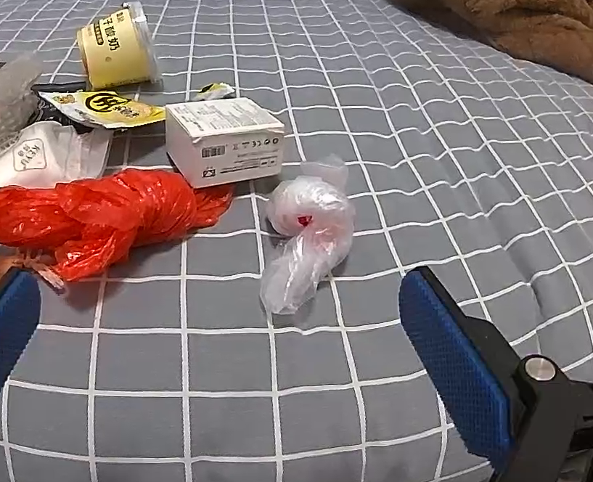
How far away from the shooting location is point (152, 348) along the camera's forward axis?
23.4 centimetres

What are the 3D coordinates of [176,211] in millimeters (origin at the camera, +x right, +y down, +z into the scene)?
(-75, -18, 273)

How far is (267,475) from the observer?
0.219m

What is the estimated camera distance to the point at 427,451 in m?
0.236

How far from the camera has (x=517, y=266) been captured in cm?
31.0

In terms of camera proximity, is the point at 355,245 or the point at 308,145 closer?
the point at 355,245

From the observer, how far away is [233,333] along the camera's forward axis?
0.824ft

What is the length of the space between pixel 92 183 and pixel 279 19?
43.1 cm

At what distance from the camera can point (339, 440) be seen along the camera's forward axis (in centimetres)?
23.3

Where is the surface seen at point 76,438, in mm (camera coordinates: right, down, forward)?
(-108, 110, 200)

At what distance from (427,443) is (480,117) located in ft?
1.092

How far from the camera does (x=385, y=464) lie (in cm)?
23.3

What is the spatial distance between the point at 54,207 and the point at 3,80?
0.490 feet

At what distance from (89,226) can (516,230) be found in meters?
0.309

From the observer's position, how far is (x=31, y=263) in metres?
0.248

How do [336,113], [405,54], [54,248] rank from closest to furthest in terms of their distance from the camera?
[54,248] → [336,113] → [405,54]

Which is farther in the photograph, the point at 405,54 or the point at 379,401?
the point at 405,54

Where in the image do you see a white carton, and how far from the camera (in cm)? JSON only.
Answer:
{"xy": [224, 141], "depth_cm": 29.1}

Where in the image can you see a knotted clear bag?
(306,236)
